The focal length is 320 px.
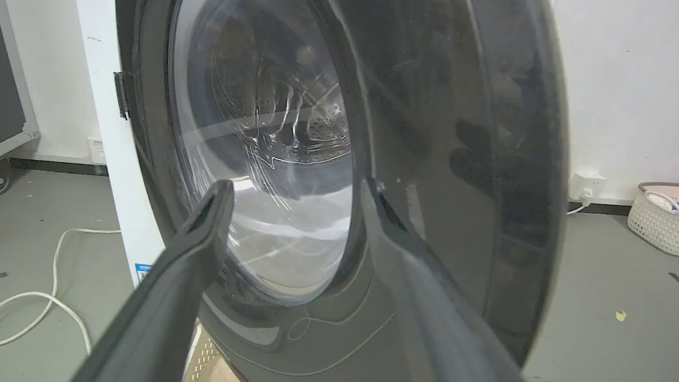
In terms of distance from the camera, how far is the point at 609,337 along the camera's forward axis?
771mm

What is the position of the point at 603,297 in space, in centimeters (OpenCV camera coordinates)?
(66.9, 27.1, 87.9)

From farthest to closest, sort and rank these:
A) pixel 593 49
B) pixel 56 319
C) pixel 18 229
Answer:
pixel 593 49 > pixel 18 229 > pixel 56 319

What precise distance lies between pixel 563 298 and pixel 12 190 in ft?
5.508

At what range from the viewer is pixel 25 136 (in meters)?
0.926

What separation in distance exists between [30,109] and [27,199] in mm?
302

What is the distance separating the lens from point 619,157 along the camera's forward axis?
114.3 cm

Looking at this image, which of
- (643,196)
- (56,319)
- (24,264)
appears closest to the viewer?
(56,319)

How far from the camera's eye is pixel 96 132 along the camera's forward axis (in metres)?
0.995

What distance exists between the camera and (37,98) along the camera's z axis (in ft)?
3.027

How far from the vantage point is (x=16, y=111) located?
881 mm

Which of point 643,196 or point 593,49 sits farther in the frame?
point 643,196

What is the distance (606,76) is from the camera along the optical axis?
3.273 ft

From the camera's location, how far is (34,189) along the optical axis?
956 mm

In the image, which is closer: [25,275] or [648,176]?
[25,275]

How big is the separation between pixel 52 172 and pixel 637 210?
2074mm

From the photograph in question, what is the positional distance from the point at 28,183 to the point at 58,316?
0.696 m

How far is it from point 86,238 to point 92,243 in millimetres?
32

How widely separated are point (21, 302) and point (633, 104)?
1739 millimetres

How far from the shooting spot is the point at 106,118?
1.392 ft

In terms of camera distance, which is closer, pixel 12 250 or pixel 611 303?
pixel 12 250

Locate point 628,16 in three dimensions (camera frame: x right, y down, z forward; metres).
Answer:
(0.810, -0.491, 0.910)

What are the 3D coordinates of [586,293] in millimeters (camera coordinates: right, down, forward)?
(634, 263, 891)
